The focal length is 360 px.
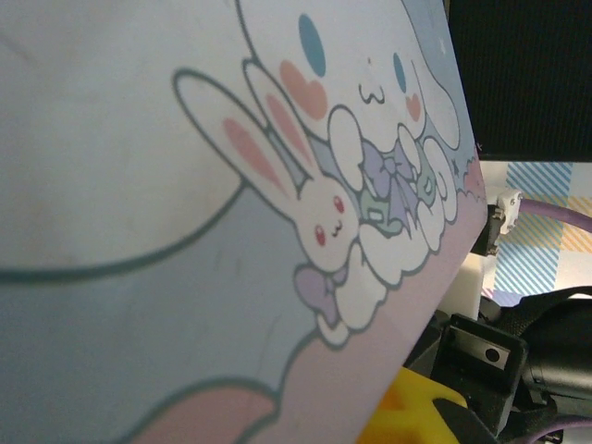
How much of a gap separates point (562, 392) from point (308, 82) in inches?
9.14

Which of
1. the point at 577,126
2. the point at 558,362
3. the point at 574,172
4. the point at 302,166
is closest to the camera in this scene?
the point at 302,166

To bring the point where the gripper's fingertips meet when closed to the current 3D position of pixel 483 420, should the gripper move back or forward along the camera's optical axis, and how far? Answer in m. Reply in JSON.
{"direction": "forward", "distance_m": 0.067}

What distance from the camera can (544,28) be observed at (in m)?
0.377

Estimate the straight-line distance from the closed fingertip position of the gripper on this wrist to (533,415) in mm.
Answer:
209

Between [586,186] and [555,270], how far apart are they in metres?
0.142

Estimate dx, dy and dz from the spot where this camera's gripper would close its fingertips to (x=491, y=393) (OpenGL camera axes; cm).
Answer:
(8.9, -4.1, -6.9)

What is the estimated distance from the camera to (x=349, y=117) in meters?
0.071

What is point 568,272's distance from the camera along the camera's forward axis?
0.583 metres

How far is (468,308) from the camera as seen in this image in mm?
179

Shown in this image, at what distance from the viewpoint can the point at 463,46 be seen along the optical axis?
42.5 cm

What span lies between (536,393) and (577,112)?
1.046 ft

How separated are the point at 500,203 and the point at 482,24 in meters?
0.342

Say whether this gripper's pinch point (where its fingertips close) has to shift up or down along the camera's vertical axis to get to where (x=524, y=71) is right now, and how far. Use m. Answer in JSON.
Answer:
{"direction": "up", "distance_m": 0.202}

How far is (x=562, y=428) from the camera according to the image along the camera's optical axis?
216 mm

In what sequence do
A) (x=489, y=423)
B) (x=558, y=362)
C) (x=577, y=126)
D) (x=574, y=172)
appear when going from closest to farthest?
(x=489, y=423) < (x=558, y=362) < (x=577, y=126) < (x=574, y=172)

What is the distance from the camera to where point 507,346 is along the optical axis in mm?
163

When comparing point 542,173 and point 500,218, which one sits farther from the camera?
point 542,173

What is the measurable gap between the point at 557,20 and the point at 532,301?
317mm

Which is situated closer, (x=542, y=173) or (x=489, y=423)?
(x=489, y=423)

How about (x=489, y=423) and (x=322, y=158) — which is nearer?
(x=322, y=158)

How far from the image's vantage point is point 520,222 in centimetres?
60.8

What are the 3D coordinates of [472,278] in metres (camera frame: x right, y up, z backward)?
(0.088, -0.027, -0.176)

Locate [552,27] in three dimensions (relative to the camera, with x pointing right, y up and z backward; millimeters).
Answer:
(271, 203, -373)

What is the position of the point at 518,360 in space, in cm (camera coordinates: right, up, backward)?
(10.1, -6.1, -16.0)

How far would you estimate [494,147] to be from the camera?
0.433m

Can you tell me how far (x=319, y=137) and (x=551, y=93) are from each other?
0.444m
